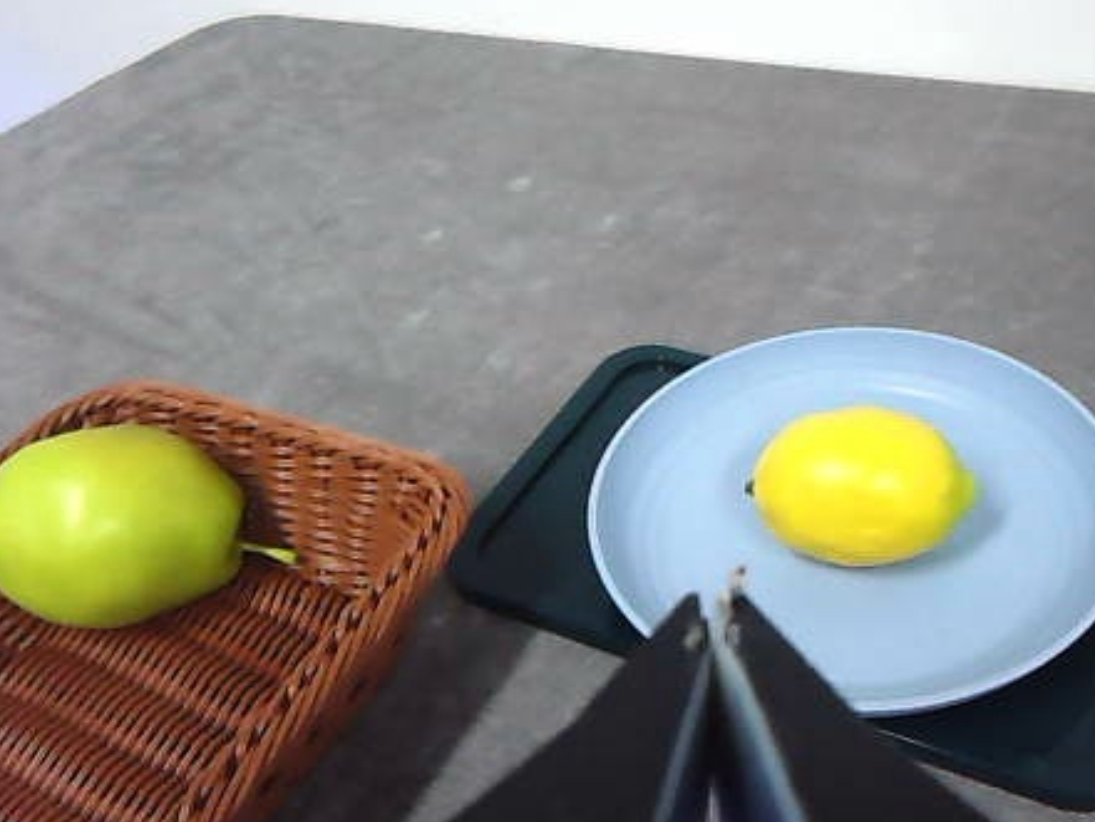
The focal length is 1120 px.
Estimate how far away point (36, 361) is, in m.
0.603
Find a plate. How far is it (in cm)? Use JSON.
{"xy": [929, 632], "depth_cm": 39.3}
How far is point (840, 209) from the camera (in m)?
0.645
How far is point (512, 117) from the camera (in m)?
0.784
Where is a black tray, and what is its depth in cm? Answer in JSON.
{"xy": [1068, 738], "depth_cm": 36.0}
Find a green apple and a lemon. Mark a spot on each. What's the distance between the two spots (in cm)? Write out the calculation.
Green apple: at (108, 522), depth ≈ 38.4 cm
Lemon: at (857, 485), depth ≈ 38.5 cm
Gap in the image plane ≈ 25.6 cm
Depth gap = 38.5 − 38.4 = 0.1 cm
Total distance = √(gap in the image plane² + depth gap²) = √(25.6² + 0.1²) = 25.6 cm
